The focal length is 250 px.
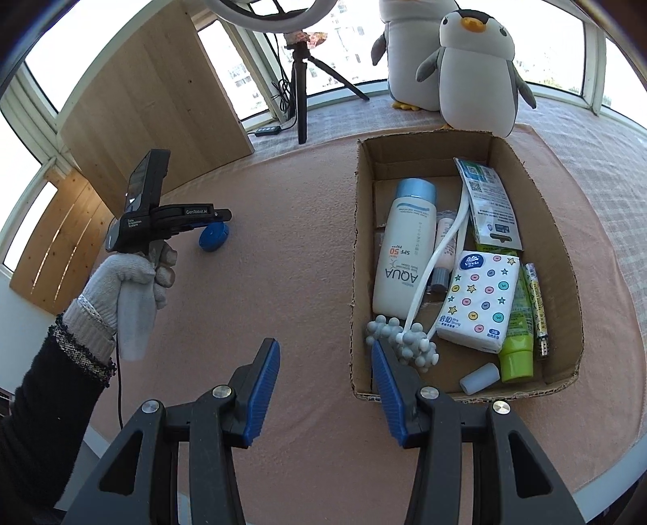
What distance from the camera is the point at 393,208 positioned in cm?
22.5

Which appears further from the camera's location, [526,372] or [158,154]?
[158,154]

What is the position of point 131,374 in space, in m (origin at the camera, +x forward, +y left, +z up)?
(0.283, 0.304, -0.149)

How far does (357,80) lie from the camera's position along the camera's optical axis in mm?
425

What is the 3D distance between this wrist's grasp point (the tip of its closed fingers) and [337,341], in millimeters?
92

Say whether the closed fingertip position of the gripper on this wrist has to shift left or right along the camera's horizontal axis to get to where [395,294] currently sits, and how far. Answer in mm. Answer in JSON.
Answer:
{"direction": "right", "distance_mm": 55}

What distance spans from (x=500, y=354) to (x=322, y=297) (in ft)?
0.558

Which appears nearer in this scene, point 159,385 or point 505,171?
point 505,171

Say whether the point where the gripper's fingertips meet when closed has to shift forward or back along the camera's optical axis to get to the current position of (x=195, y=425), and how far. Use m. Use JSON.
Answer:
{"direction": "back", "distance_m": 0.073}

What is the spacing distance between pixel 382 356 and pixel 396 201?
0.561ft

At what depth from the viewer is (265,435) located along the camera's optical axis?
196mm

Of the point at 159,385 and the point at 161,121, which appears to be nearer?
the point at 159,385

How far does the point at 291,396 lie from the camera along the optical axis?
20.8 cm

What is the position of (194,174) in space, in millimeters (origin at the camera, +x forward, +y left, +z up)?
(476, 297, 242)

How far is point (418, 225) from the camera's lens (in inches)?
8.09

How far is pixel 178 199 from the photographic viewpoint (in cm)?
46.6

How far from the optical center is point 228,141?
0.416m

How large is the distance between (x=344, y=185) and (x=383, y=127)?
0.530 feet

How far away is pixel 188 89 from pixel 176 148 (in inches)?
5.65

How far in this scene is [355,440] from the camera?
6.84 inches

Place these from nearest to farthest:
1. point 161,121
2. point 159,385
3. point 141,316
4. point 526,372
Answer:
point 526,372
point 141,316
point 159,385
point 161,121

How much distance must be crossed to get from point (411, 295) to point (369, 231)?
0.075m

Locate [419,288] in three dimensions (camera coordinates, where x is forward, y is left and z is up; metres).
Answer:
(0.160, -0.064, -0.006)

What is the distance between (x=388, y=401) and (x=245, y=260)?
262 millimetres

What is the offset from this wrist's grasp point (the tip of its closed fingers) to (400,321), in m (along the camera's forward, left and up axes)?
(0.063, -0.059, 0.004)

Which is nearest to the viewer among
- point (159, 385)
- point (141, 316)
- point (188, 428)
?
point (188, 428)

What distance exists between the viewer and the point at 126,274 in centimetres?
18.4
